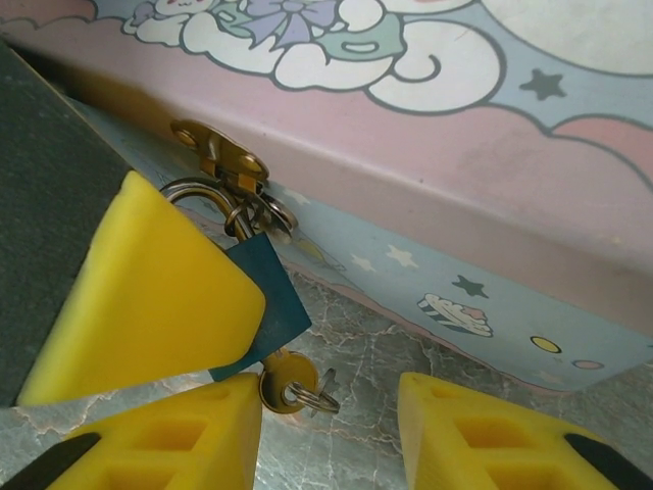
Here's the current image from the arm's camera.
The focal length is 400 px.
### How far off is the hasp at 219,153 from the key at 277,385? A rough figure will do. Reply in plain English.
A straight line from the key at 277,385 to the hasp at 219,153 would be 5 cm long.

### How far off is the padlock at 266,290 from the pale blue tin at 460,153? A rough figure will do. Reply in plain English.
A straight line from the pale blue tin at 460,153 to the padlock at 266,290 would be 5 cm long.

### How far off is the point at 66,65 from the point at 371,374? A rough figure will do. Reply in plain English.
A straight line from the point at 371,374 to the point at 66,65 would be 13 cm long.

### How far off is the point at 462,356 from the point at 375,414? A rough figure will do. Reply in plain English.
A straight line from the point at 375,414 to the point at 462,356 would be 4 cm long.

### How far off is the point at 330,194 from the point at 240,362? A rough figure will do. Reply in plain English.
A straight line from the point at 240,362 to the point at 330,194 would be 4 cm long.

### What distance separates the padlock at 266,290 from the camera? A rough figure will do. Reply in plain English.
Along the camera's viewing axis, the padlock at 266,290 is 9 cm out.

